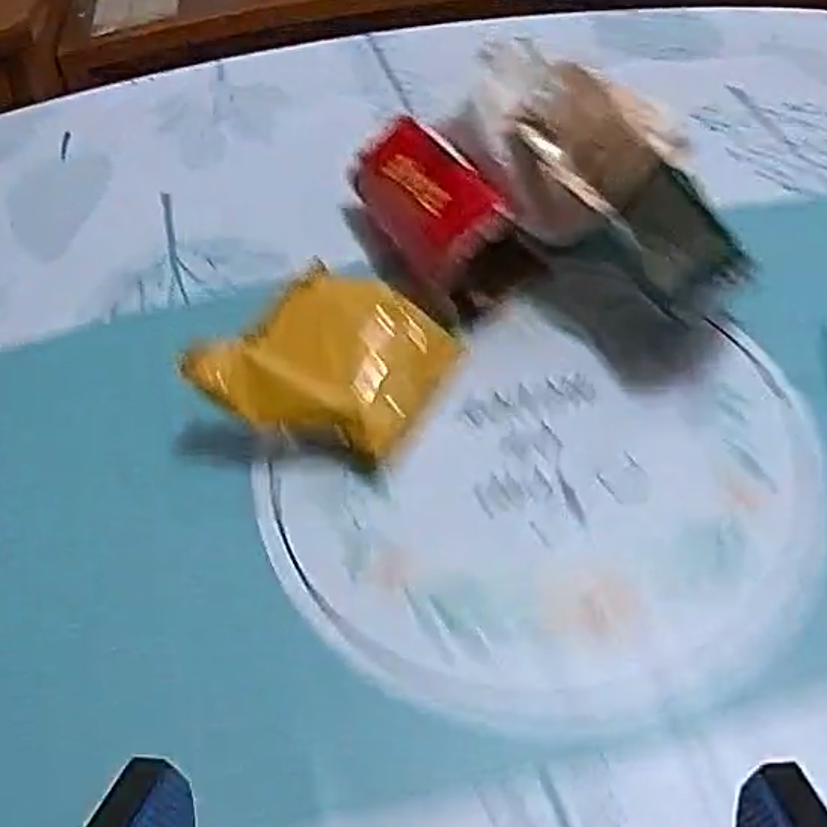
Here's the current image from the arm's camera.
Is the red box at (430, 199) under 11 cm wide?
yes
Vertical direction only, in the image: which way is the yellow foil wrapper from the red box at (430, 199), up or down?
down
